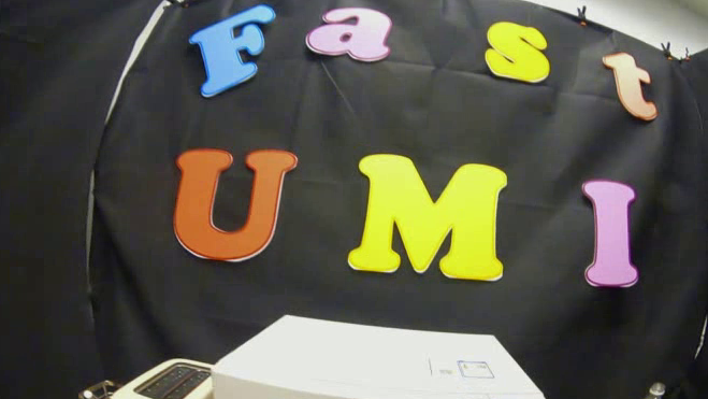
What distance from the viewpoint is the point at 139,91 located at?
88.1 cm

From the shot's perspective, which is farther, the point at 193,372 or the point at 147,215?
the point at 147,215

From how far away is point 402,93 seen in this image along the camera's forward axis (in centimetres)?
83.5

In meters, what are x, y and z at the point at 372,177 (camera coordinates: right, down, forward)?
(0.042, -0.058, 0.798)

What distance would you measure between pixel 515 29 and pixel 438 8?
235mm

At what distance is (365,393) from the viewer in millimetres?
317

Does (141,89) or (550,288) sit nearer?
(550,288)

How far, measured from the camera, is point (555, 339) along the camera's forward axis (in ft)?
2.13

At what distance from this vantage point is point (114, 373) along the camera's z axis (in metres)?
0.73

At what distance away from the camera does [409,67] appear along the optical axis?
846 millimetres

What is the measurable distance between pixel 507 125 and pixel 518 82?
6.45 inches

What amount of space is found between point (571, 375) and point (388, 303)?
0.53 meters

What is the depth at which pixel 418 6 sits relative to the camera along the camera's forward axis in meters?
0.88

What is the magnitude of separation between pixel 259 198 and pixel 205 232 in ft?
0.54

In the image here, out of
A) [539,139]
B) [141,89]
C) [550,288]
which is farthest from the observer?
[141,89]

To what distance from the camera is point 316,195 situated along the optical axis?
79.5 cm

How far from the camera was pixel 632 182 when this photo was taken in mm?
698

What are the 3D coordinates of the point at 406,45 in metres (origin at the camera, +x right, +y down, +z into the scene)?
(0.131, -0.492, 0.861)

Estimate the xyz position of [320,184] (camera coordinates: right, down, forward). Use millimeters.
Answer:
(-78, -41, 800)

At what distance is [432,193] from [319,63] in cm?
49.7

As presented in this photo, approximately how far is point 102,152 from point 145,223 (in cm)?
33.5

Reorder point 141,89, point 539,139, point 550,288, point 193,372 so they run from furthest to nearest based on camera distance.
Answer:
point 141,89
point 539,139
point 550,288
point 193,372

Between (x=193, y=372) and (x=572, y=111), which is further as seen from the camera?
(x=572, y=111)
